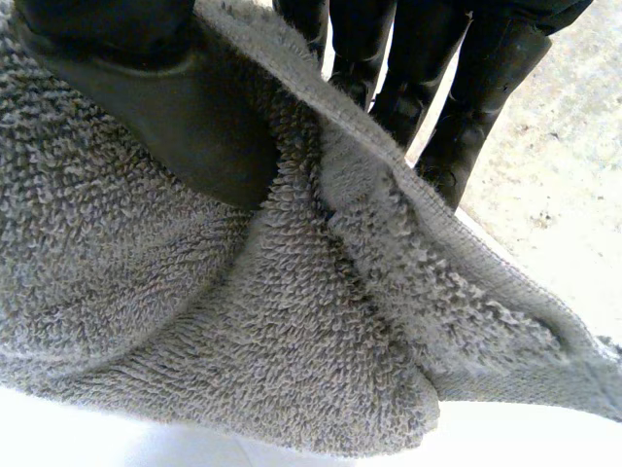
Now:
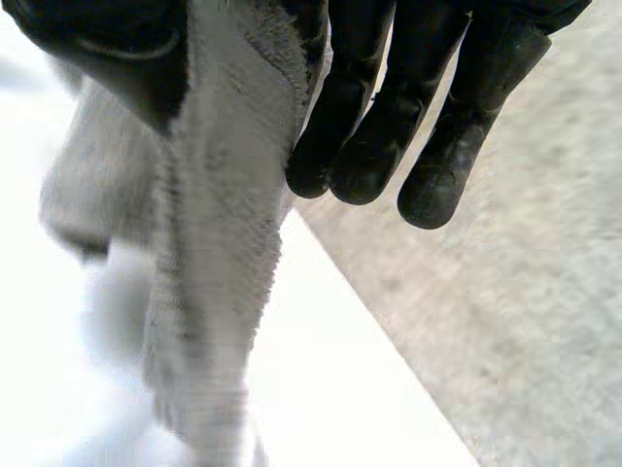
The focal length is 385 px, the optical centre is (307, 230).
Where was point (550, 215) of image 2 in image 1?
out of view
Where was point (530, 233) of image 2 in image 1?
out of view
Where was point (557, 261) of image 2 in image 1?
out of view
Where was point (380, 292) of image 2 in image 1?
[527, 232]
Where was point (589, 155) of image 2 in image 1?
out of view
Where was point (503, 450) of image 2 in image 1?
out of view
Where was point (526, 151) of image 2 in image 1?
out of view
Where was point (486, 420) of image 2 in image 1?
out of view
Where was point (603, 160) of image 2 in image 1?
out of view
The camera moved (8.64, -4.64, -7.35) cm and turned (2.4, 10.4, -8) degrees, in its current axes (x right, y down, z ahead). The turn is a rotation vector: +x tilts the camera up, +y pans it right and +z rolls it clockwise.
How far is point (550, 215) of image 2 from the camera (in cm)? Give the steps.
In image 1: out of view, so can't triangulate
Estimated depth: about 56.6 cm
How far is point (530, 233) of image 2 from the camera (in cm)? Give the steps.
In image 1: out of view, so can't triangulate
Estimated depth: about 58.1 cm
